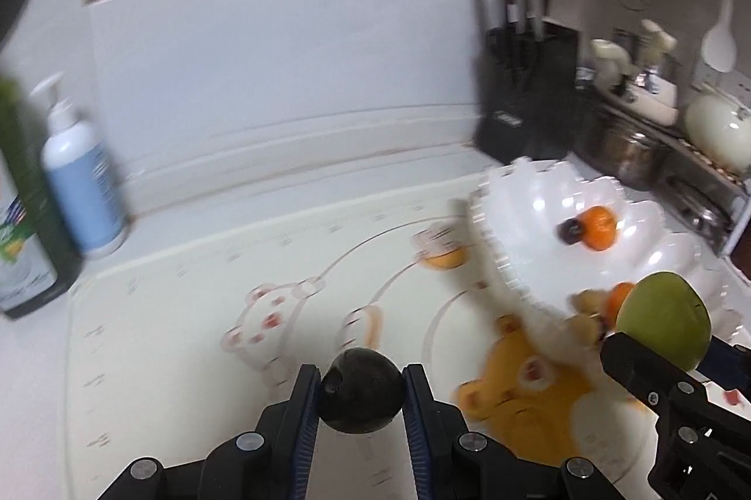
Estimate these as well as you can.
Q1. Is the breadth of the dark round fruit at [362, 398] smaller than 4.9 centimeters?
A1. Yes

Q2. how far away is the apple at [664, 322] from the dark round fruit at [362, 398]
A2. Approx. 11.8 centimeters

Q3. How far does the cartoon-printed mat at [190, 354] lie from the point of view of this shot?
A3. Approx. 23.1 centimeters

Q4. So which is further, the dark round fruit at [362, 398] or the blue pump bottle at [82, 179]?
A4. The blue pump bottle

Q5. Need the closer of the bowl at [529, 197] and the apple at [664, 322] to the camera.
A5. The apple

